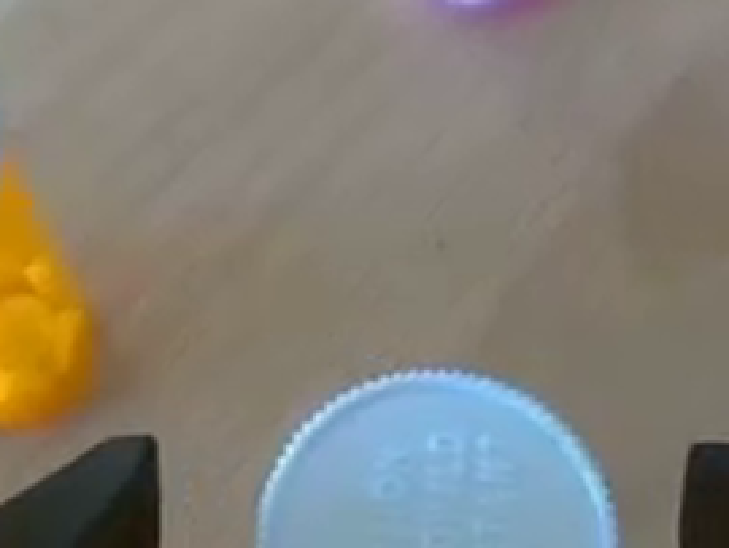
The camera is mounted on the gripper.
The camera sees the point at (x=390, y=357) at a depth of 6.2 inches.
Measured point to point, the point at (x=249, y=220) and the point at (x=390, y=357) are 1.1 inches apart.
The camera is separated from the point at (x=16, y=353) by 5.5 inches.
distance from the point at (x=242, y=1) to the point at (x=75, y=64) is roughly 1.0 inches
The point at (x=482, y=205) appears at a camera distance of 6.5 inches.
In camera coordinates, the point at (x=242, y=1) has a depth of 7.0 inches.
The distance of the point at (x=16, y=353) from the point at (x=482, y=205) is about 2.6 inches.
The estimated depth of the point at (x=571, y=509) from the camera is 3.4 inches.
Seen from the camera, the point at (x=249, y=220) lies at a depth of 6.5 inches.
